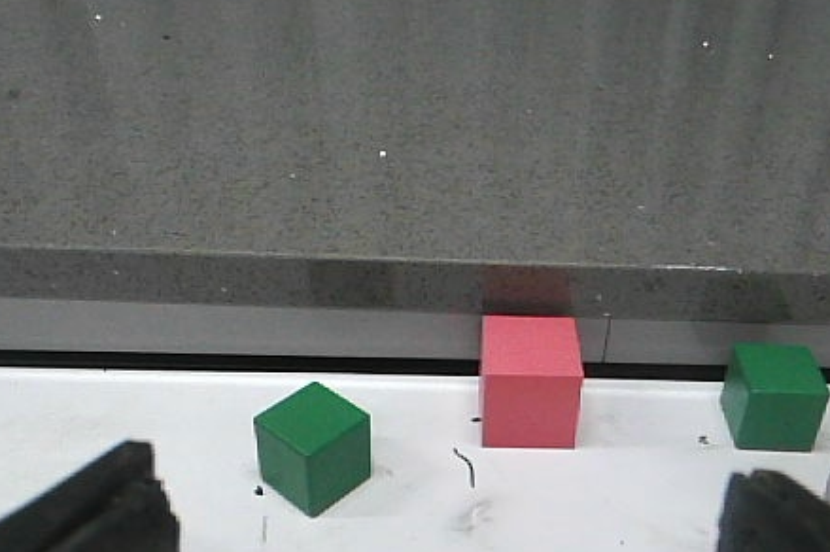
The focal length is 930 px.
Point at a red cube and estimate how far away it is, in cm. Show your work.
Position in the image: (532, 377)
Edges: (532, 318), (532, 447)
Size in pixels = 447 - 318 = 129 px
Real size ≈ 8.1 cm
Depth = focal length · real size / size in pixels = 930 · 8.1 / 129 = 58.4 cm
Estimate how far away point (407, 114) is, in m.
0.77
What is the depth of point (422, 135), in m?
0.74
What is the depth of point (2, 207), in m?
0.62
